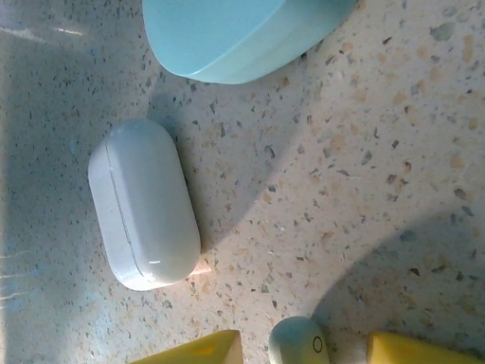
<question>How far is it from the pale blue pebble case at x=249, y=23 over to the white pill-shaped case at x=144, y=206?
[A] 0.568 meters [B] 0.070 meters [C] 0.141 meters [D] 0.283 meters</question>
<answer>[B]</answer>
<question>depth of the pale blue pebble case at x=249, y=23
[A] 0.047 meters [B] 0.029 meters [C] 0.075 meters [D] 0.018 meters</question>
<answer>[C]</answer>
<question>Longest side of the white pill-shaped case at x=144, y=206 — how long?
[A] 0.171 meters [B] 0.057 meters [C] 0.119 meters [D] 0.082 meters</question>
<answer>[B]</answer>
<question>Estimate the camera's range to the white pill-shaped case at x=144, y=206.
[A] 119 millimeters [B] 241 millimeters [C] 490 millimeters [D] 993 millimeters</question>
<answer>[A]</answer>
